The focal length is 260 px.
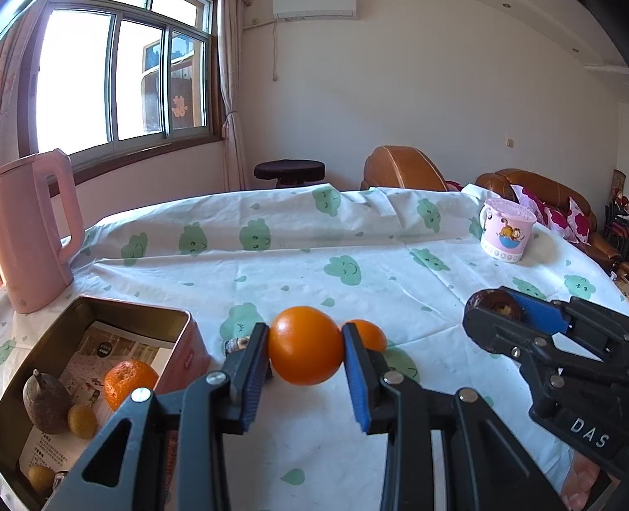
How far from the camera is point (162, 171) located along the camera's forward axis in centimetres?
134.1

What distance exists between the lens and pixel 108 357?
16.0cm

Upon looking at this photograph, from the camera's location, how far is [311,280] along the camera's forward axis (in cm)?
28.2

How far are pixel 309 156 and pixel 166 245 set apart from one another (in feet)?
7.349

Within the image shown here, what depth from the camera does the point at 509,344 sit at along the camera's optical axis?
87mm

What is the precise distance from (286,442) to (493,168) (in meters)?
2.983

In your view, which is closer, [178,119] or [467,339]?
[467,339]

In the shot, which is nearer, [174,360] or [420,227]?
[174,360]

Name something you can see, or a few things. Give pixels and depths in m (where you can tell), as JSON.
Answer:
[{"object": "open tin box", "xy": [6, 422]}, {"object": "pink cartoon cup", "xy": [505, 235], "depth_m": 0.319}, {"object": "table", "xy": [353, 247], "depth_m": 0.357}, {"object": "smaller orange", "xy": [370, 334], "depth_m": 0.180}, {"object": "pink kettle", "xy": [25, 235]}]

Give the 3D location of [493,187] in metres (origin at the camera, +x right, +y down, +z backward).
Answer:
(1.679, -0.649, -1.878)

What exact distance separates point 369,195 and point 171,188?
5.013ft

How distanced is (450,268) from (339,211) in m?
0.182

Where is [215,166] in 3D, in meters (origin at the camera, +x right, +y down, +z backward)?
(-0.853, -0.783, -1.996)

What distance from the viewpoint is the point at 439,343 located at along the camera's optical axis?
196mm

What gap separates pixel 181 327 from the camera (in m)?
0.173

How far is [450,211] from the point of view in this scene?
0.407 m

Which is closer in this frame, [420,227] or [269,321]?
[269,321]

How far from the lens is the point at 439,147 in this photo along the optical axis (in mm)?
2145
